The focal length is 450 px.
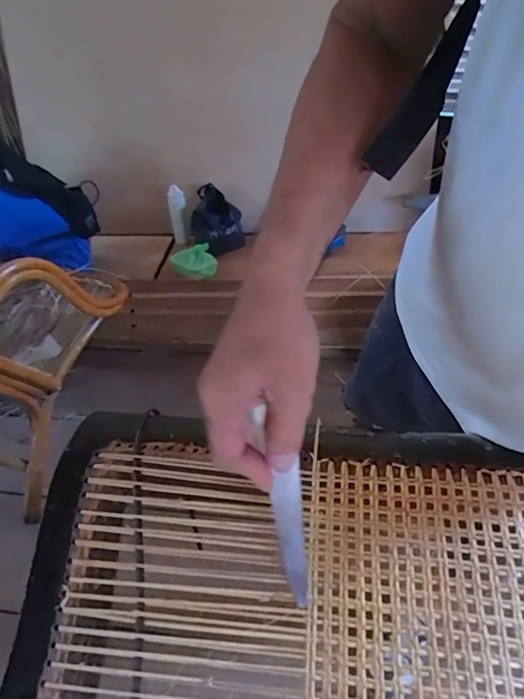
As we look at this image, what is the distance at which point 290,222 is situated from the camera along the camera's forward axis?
301 millimetres

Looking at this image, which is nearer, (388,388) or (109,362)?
(388,388)

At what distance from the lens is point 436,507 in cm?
37.7

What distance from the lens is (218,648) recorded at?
34.6cm

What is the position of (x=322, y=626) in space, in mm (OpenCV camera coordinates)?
(46, 212, 343)

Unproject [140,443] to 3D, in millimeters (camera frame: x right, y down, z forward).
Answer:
(-115, 90, 425)

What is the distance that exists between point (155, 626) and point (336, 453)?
0.205 metres

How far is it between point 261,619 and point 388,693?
0.101 m

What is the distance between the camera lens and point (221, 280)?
1.627 meters

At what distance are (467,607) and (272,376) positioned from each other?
0.241 meters

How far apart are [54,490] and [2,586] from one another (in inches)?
38.73

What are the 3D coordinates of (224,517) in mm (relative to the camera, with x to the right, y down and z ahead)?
(-32, 144, 385)

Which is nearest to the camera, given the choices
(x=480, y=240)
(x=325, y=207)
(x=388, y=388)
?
(x=480, y=240)

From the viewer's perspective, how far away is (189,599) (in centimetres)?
36.2

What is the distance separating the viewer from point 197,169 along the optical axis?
1.590m

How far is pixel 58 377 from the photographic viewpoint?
3.940 feet

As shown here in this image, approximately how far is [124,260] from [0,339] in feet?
2.067

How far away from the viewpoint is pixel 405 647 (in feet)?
1.090

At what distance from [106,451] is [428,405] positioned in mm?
431

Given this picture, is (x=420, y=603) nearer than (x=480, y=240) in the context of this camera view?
No

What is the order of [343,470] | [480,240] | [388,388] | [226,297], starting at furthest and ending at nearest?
1. [226,297]
2. [388,388]
3. [343,470]
4. [480,240]

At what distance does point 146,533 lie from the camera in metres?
0.385

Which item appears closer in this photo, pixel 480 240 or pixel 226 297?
pixel 480 240
